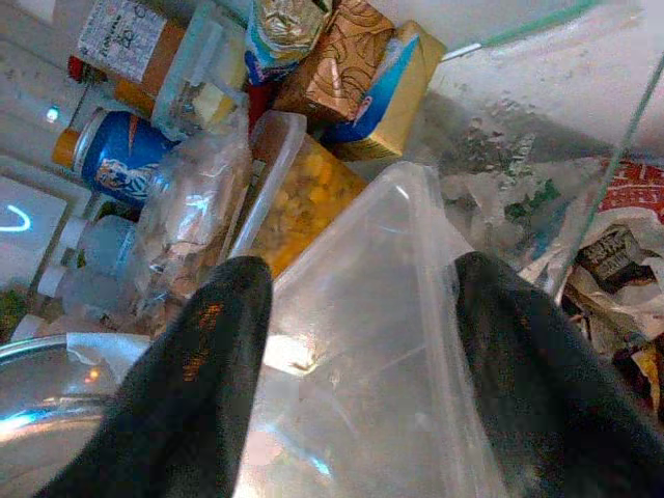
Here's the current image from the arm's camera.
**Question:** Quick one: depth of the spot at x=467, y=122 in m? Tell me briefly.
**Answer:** 0.266 m from the camera.

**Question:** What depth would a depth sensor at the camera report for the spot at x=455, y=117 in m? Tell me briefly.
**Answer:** 0.267 m or so.

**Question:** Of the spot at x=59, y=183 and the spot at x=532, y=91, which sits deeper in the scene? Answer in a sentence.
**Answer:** It would be the spot at x=59, y=183.

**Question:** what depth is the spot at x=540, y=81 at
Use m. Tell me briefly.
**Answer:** Looks like 0.213 m.

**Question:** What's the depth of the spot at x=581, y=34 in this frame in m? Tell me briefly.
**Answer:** Approximately 0.176 m.

